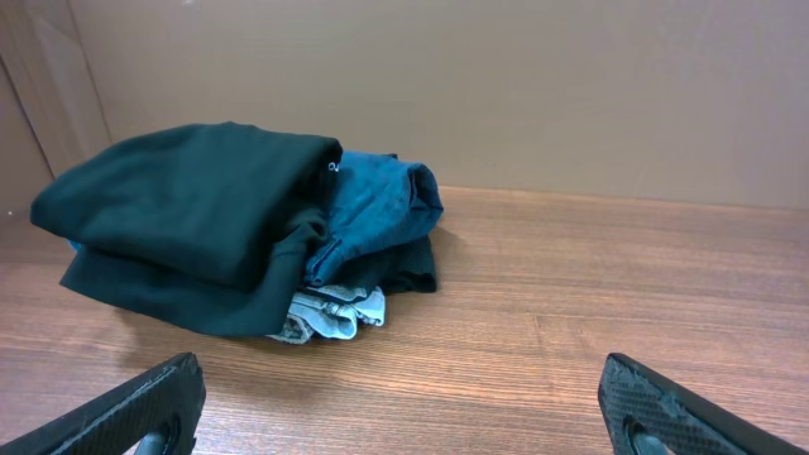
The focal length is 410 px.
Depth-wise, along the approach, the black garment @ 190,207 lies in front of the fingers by 0.212 m.
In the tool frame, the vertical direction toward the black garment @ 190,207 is down.
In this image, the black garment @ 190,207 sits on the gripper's left.
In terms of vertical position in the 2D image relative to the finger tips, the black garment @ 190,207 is further up.
